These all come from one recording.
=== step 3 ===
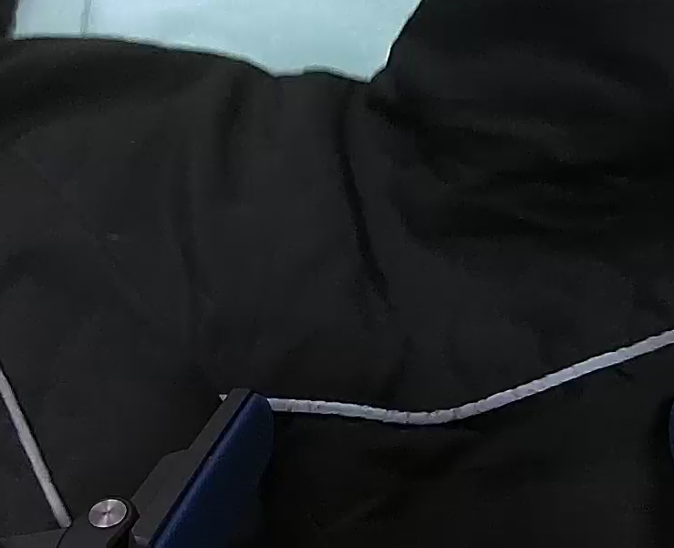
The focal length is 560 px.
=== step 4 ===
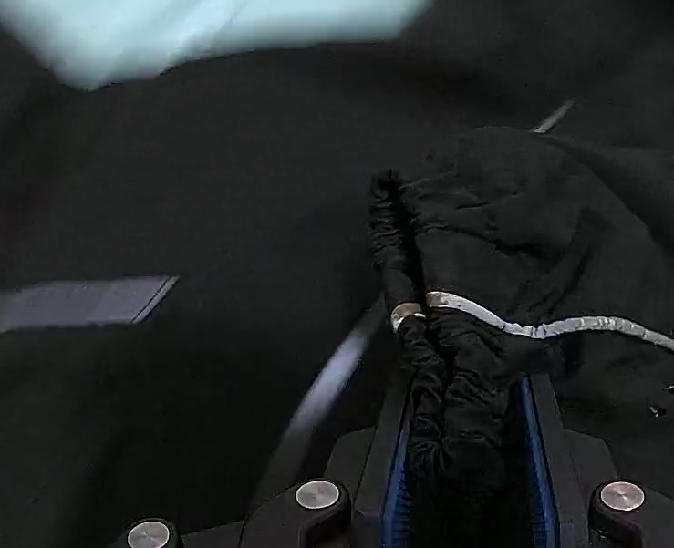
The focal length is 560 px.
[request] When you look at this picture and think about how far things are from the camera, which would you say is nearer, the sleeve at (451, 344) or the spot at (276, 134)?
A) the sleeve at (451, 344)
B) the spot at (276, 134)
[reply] A)
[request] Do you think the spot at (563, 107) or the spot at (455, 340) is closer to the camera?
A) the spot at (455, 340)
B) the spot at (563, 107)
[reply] A)
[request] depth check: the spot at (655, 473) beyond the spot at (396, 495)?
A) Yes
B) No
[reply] A)
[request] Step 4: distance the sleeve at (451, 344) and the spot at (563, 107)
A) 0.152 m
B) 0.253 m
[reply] A)
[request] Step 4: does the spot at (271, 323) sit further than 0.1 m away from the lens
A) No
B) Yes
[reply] B)
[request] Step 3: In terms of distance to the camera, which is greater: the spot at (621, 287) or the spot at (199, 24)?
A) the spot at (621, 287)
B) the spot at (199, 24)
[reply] B)
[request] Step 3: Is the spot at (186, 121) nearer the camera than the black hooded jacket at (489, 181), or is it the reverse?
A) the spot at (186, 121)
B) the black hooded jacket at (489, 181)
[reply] B)
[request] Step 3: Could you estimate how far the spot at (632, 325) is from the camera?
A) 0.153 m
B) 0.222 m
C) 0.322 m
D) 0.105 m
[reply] D)
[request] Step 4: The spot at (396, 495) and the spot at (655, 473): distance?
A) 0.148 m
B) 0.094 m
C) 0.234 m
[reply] B)
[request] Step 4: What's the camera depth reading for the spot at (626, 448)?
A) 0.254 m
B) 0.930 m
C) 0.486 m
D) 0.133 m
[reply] D)
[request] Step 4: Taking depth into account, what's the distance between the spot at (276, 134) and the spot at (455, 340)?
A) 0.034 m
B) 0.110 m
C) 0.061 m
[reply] B)
